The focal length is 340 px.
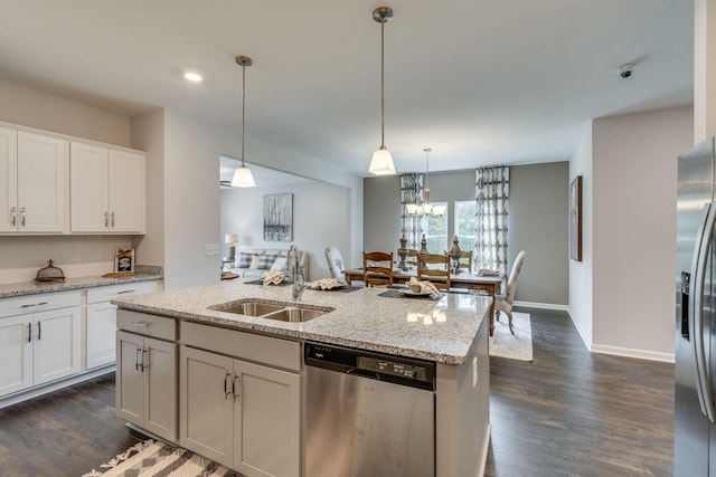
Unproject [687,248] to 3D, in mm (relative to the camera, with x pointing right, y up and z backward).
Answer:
(1445, -44, -1479)

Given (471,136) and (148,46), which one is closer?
(148,46)

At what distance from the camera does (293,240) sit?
26.3ft

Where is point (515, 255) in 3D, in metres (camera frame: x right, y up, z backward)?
(2.93, -0.31, -6.29)

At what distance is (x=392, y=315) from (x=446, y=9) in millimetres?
1799

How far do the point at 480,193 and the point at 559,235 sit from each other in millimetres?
1552

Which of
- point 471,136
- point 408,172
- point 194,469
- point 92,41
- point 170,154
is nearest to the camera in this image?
point 194,469

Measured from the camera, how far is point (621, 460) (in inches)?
79.9

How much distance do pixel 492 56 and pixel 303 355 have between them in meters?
2.45

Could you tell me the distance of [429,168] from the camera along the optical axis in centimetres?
658

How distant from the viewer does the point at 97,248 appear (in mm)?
3609

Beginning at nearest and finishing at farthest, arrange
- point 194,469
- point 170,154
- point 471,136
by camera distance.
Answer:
1. point 194,469
2. point 170,154
3. point 471,136

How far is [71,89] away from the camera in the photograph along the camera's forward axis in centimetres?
311

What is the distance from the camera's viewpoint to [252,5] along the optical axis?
6.37ft

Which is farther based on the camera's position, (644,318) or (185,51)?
(644,318)

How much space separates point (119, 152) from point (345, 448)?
3642 mm

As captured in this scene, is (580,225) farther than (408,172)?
No

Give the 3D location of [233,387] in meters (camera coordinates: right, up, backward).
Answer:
(-0.66, -0.79, -1.79)

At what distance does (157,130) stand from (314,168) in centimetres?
266

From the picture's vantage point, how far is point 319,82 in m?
2.93

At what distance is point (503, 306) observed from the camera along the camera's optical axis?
14.4 feet

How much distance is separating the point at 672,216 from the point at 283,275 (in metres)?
3.99

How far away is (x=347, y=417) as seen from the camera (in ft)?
4.78
